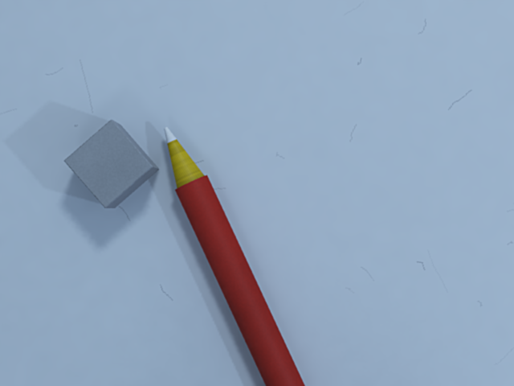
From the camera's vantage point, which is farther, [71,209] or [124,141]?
[71,209]

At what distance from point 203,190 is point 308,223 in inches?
1.76

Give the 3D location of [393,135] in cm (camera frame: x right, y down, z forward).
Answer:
(5.4, -2.3, 34.9)

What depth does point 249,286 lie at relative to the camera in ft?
1.10

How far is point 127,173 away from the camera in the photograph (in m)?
0.33

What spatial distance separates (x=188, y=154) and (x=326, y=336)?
90 mm

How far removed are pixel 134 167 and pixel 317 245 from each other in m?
0.08

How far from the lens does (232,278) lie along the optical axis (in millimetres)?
334

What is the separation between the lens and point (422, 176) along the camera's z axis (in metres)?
0.35

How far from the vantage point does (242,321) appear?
13.20 inches

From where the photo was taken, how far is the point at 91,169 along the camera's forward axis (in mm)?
325

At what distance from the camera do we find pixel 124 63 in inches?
13.74

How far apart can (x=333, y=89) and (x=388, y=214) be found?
54 millimetres

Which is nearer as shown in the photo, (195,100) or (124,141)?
(124,141)

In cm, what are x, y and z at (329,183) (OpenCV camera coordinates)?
(2.9, -0.4, 34.8)

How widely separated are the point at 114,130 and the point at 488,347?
16.8 centimetres

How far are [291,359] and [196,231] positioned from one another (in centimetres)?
6.1

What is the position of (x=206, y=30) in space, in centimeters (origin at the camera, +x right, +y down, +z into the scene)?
(-2.0, -6.4, 34.9)

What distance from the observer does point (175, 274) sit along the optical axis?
0.35 metres

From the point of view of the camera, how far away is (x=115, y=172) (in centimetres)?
32.5
